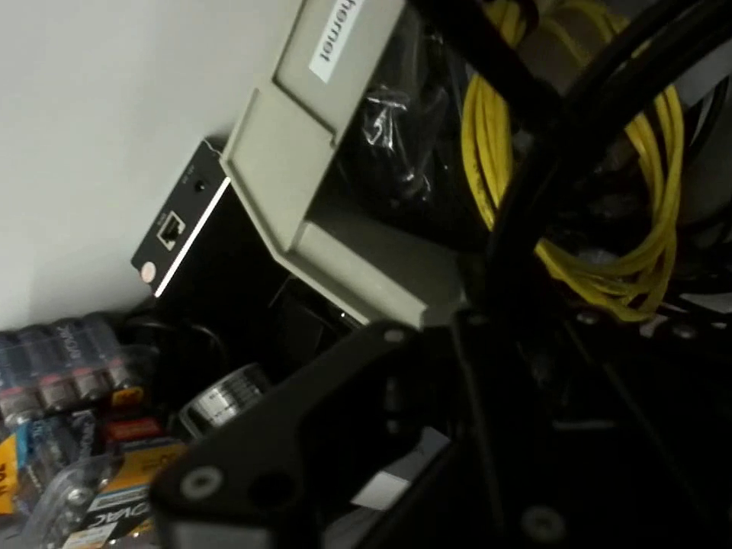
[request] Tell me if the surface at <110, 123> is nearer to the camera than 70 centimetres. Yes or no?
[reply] Yes
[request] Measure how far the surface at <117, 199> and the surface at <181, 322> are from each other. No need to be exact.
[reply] 8 centimetres
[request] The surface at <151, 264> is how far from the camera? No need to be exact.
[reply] 33 centimetres
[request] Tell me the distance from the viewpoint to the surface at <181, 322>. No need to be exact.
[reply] 33 centimetres
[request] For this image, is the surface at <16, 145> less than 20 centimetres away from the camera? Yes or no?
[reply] No
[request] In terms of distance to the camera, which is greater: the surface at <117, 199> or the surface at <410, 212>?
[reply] The surface at <117, 199>
